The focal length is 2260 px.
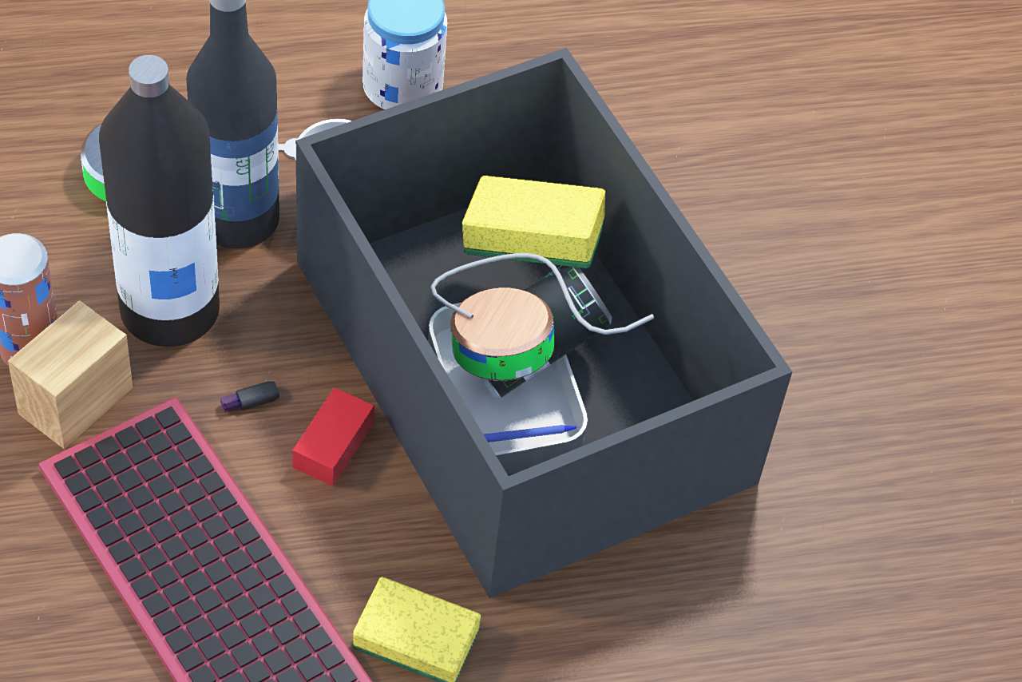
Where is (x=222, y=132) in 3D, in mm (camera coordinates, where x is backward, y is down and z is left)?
(-1910, -177, 244)

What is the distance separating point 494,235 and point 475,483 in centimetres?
24.7

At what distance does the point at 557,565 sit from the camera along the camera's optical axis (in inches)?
73.49

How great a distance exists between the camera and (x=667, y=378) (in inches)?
78.26

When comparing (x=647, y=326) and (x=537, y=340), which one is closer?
(x=537, y=340)

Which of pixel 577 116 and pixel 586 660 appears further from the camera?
pixel 577 116

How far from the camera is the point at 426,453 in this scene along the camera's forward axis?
186.9 cm

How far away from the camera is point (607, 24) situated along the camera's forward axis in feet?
7.327

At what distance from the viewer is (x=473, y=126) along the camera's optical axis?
1.989 metres

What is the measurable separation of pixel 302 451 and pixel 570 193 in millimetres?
319

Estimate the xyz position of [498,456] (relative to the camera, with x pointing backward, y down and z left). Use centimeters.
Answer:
(-189.0, 9.7, 1.0)

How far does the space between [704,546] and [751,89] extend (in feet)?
1.708

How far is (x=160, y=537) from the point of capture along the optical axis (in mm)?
1844

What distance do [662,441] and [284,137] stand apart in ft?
1.793

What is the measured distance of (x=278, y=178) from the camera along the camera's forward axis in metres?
2.015

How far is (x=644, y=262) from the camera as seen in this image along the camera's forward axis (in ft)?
6.452
